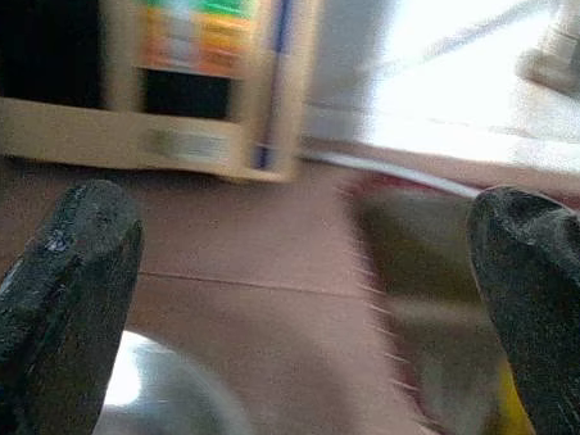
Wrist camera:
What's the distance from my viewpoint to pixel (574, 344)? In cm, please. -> Somewhere near 7.1 cm.
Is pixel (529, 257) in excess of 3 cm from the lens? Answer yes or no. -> yes
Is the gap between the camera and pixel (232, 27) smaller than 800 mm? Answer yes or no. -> yes
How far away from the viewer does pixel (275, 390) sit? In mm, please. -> Maybe 247 mm.
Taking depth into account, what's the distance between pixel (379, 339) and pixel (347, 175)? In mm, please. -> Around 218 mm.
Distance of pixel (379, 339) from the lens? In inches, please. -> Roughly 11.6 in from the viewpoint.
